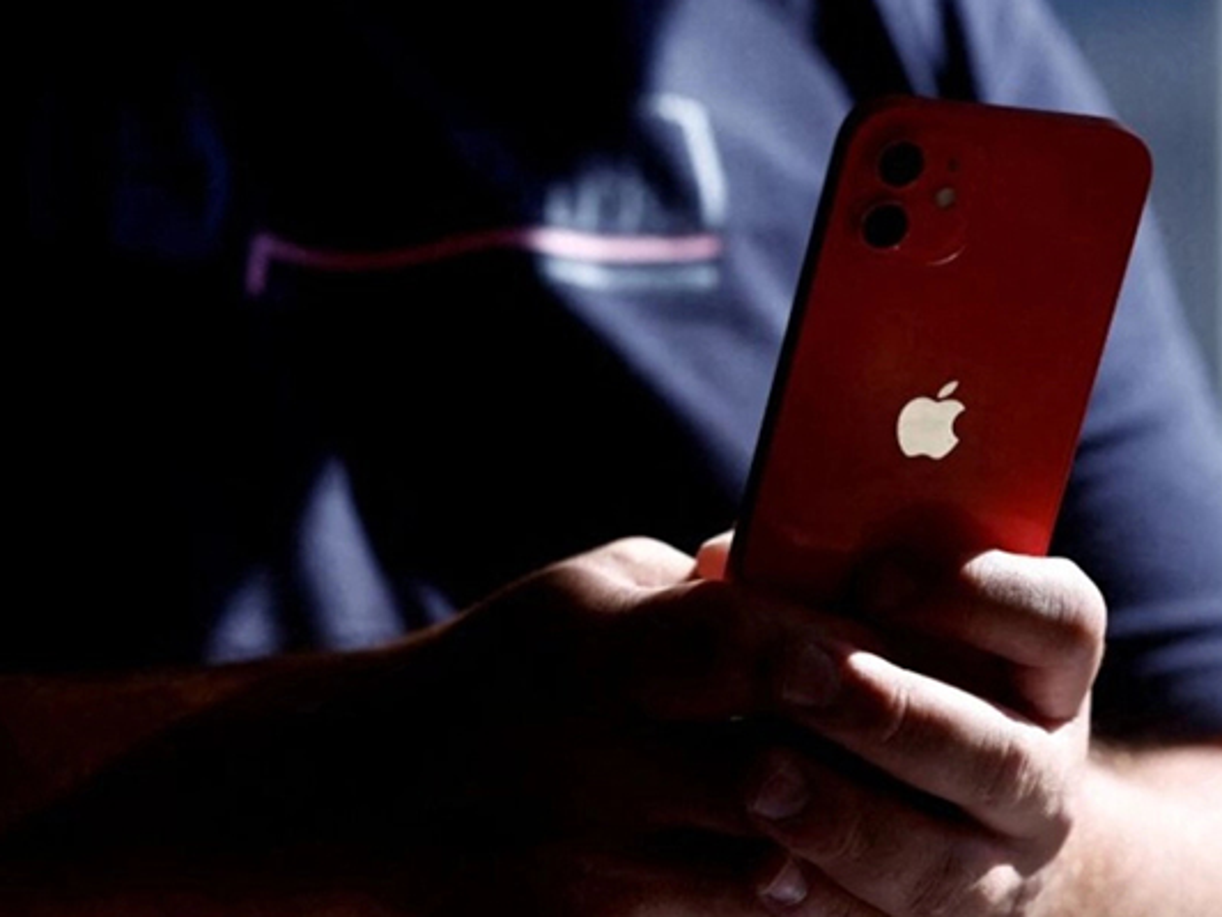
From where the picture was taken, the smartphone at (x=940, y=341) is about 0.66 m away.
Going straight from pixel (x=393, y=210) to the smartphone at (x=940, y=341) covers 0.24 m.
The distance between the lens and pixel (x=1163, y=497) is 0.87 m.
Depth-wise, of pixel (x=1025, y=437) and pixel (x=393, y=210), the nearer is pixel (x=1025, y=437).
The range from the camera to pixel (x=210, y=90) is 0.84 m.
